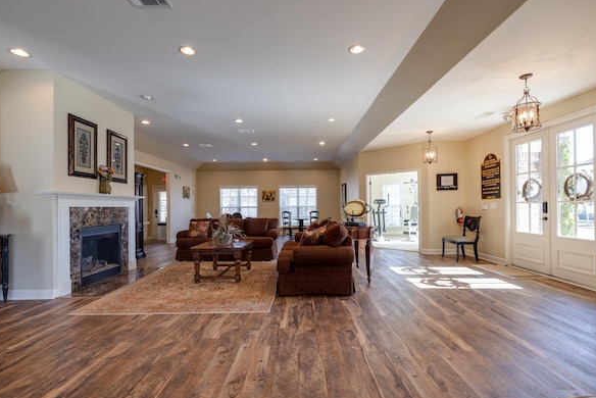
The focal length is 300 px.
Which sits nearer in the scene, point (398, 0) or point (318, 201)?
point (398, 0)

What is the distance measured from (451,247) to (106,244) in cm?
711

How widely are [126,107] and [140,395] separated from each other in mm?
4729

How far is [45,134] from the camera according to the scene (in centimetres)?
376

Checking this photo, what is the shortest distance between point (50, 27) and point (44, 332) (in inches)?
113

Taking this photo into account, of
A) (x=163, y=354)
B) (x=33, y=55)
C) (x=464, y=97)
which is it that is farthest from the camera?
(x=464, y=97)

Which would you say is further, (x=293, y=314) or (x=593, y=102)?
(x=593, y=102)

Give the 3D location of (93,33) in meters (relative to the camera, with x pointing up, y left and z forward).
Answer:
(1.64, 2.03, 2.93)

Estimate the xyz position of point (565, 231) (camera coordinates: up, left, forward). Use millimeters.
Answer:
(-469, -3904, 4383)

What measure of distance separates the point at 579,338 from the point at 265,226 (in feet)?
17.9

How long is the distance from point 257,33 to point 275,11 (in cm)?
38

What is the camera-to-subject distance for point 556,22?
2399 mm

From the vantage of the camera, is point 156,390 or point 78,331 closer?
point 156,390

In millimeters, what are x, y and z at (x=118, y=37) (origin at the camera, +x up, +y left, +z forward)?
(1644, 1821, 3003)

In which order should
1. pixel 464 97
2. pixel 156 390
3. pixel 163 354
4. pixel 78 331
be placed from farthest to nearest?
pixel 464 97, pixel 78 331, pixel 163 354, pixel 156 390

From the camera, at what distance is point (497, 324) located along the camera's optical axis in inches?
113

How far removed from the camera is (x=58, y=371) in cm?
209

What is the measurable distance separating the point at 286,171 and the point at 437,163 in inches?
254

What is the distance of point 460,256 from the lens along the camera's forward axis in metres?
6.38

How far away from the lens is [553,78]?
3.47 metres

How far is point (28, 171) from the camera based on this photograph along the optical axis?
3758 millimetres

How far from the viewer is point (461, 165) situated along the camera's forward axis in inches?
268

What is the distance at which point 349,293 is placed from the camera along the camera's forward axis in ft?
12.4
